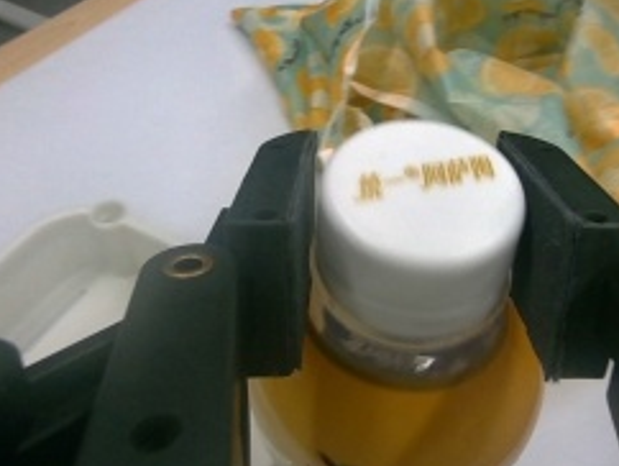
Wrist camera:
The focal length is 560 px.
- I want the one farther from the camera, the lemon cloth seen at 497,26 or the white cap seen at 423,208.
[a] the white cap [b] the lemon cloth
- b
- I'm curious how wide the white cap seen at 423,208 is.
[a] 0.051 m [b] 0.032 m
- b
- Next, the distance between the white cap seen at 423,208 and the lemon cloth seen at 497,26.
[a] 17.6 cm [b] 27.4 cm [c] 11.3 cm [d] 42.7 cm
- b
